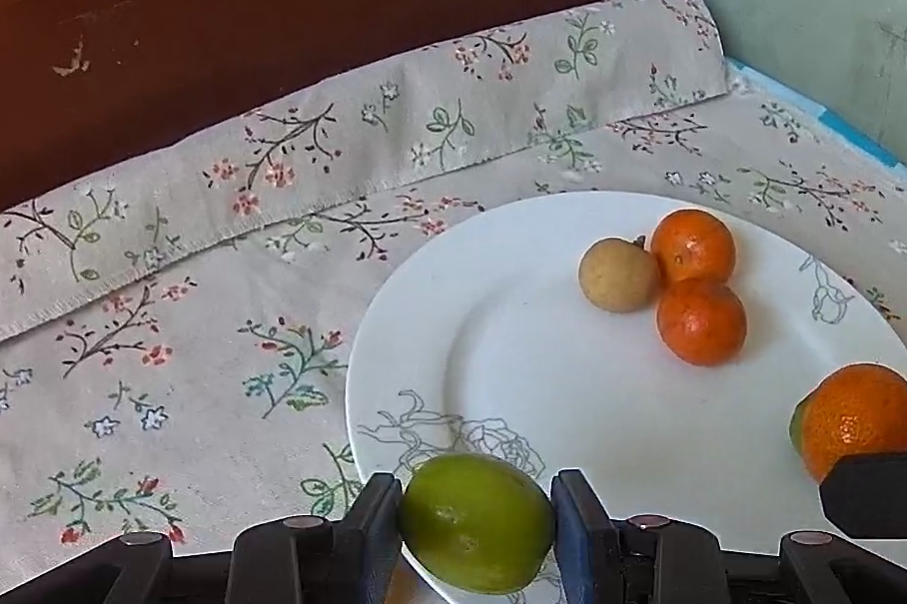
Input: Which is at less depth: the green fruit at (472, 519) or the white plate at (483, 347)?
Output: the green fruit
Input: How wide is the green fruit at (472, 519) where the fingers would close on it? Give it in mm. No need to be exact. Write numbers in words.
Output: thirty-one millimetres
